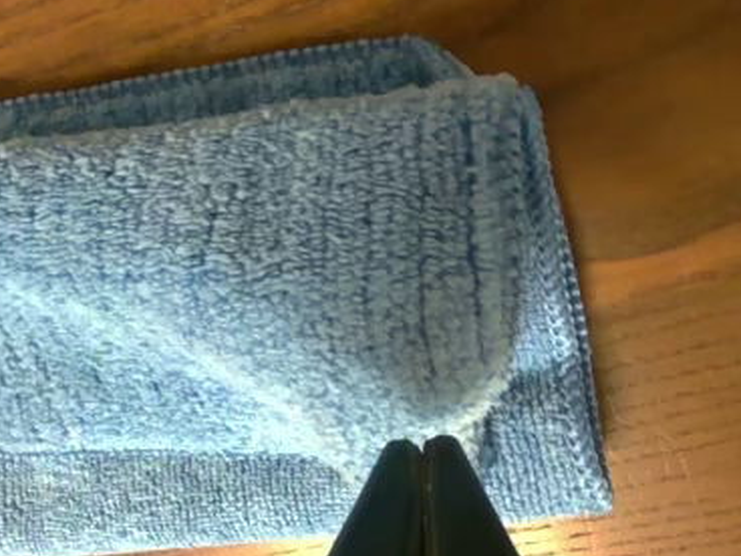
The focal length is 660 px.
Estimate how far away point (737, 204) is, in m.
0.131
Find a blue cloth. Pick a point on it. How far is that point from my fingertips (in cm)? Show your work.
Where the fingertips would meet: pixel (411, 487), depth ~ 9.5 cm
Blue cloth: pixel (158, 287), depth ~ 12.2 cm
Ahead = object depth - fingertip depth = 12.2 - 9.5 = 2.7 cm
Right of the fingertips ~ -4.7 cm
Down from the fingertips ~ -2.7 cm
Distance = sqrt(ahead**2 + right**2 + down**2) = sqrt(2.7**2 + (-4.7)**2 + (-2.7)**2) = 6.1 cm
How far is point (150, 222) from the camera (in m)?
0.122
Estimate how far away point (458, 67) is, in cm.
13.2
